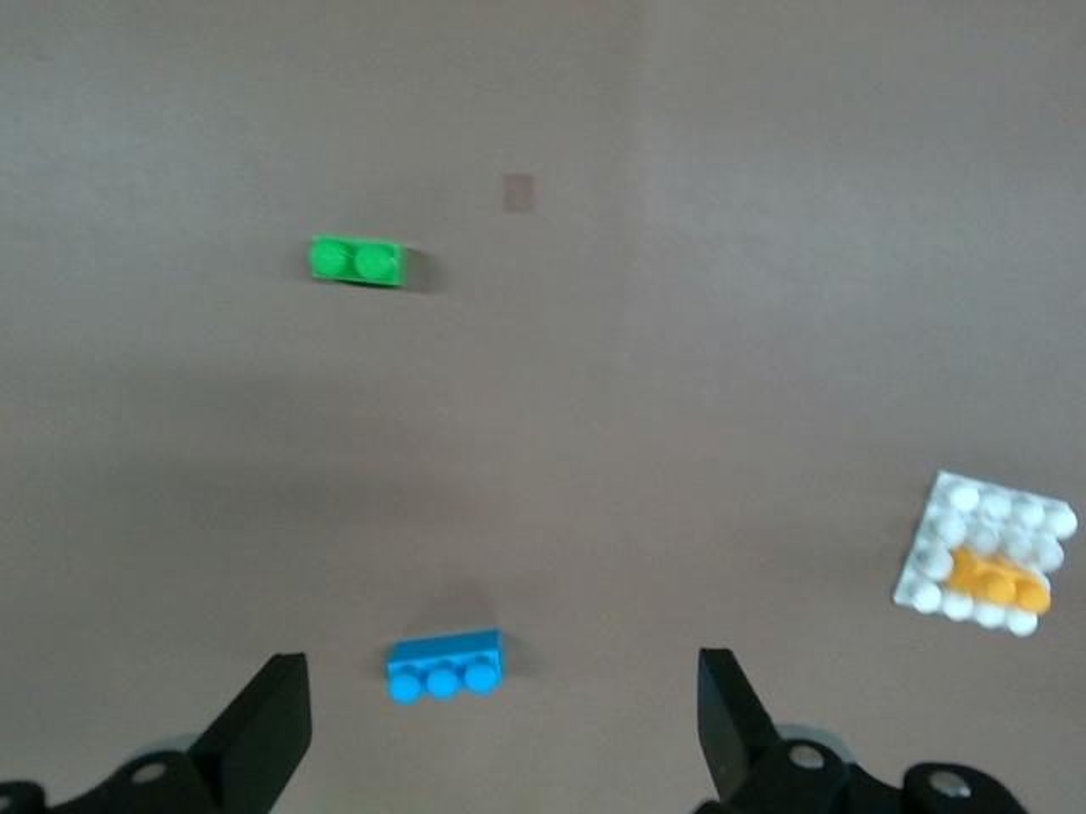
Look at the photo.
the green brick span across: 1.2 inches.
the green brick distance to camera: 19.1 inches.
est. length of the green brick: 2.7 inches.
